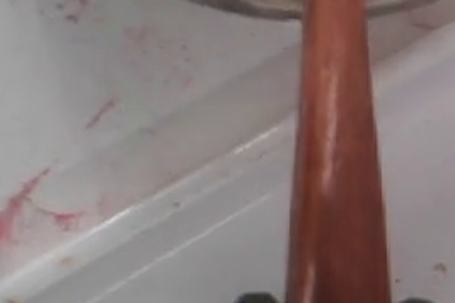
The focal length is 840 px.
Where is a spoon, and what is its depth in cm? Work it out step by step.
Location: (333, 108)
Opposite edges: (294, 195), (383, 196)
Span in pixels = sqrt((383 - 294)^2 + (196 - 195)^2) = 89 px
True span: about 1.2 cm
Depth = focal length * true span / span in pixels = 840 * 1.2 / 89 = 11.3 cm
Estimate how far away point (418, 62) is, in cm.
23.2
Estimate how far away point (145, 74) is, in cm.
20.3
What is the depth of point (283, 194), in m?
0.224
